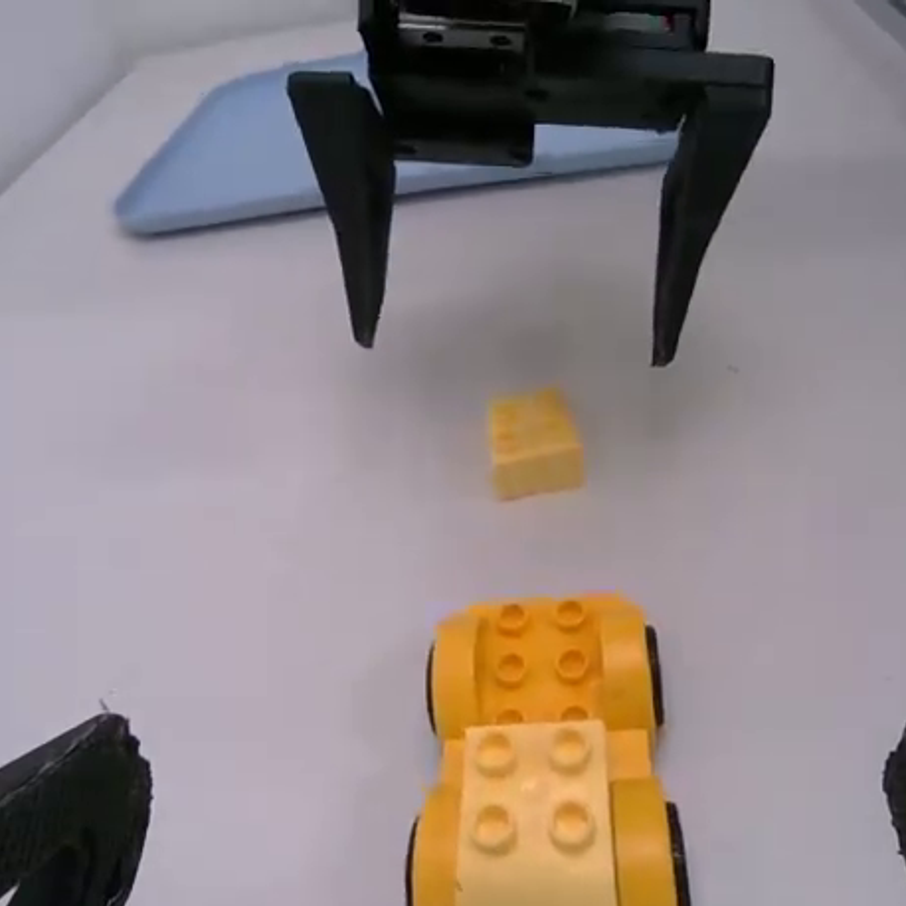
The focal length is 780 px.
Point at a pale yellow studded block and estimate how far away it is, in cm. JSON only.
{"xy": [535, 821], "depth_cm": 15.9}
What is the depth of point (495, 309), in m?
0.36
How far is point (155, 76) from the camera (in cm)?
74.8
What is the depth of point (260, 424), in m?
0.33
